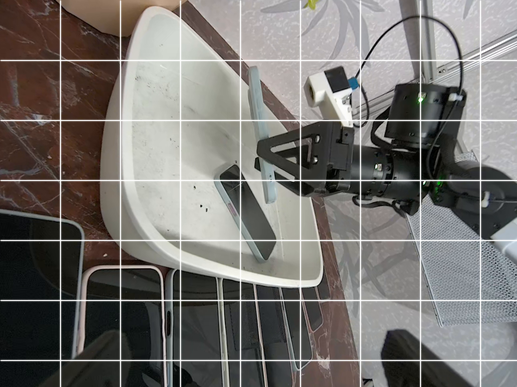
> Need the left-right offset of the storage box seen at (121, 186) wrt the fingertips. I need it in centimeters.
9.1 left
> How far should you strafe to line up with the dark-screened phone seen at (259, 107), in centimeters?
0.6 right
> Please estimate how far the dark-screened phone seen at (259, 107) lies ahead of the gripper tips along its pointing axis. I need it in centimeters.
24.8
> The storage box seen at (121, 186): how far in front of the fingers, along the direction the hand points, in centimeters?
10.4
